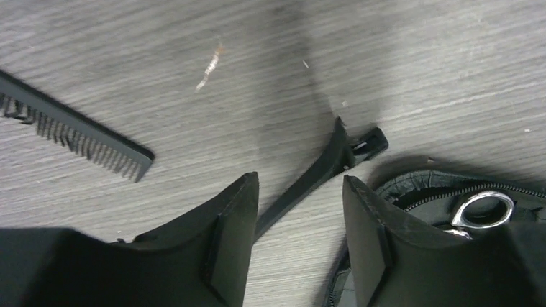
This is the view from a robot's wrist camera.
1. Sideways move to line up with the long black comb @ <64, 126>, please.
Left: 11.6 cm
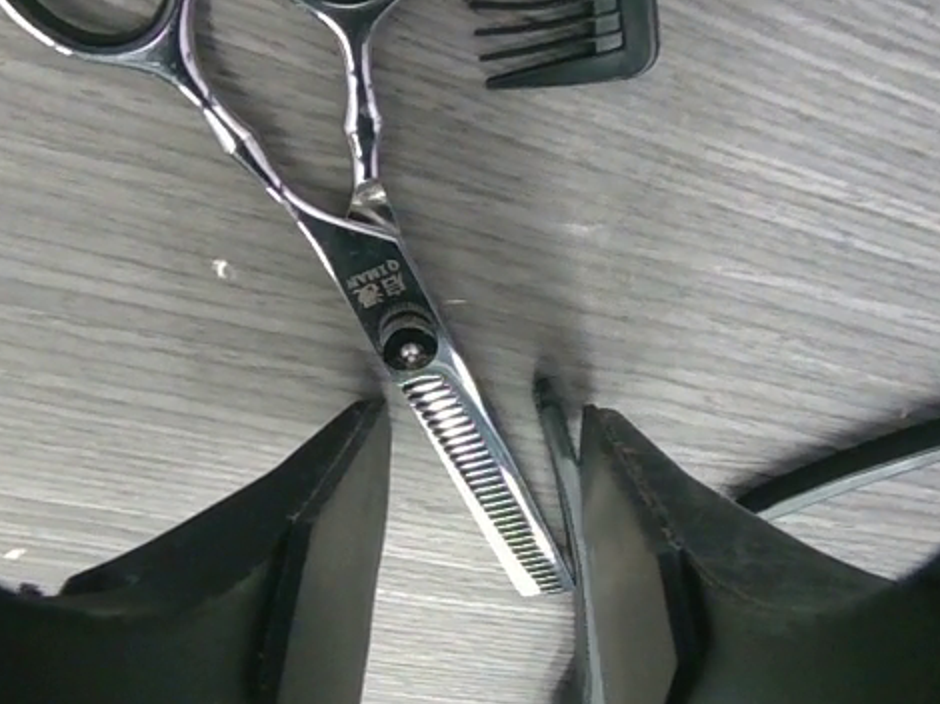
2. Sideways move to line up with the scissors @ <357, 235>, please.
Left: 1.7 cm
